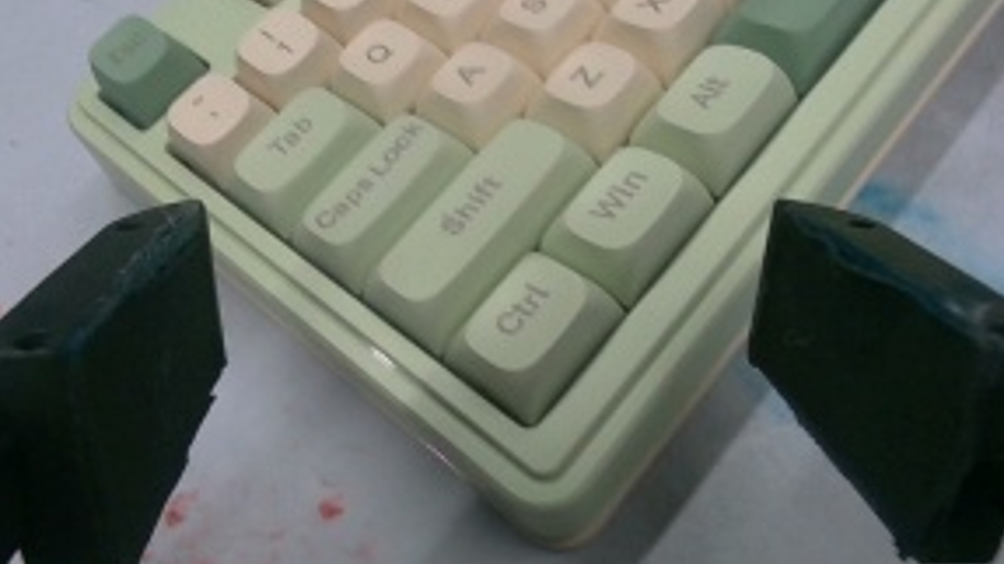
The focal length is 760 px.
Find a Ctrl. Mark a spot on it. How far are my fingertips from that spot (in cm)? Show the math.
Where the fingertips would meet: pixel (482, 266), depth ~ 10.8 cm
Ctrl: pixel (529, 313), depth ~ 11.1 cm
Ahead = object depth - fingertip depth = 11.1 - 10.8 = 0.3 cm
Right of the fingertips ~ 0.7 cm
Down from the fingertips ~ 0.7 cm
Straight-line distance = sqrt(ahead**2 + right**2 + down**2) = sqrt(0.3**2 + 0.7**2 + 0.7**2) = 1.0 cm
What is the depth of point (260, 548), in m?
0.137
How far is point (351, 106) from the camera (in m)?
0.140
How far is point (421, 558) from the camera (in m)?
0.128
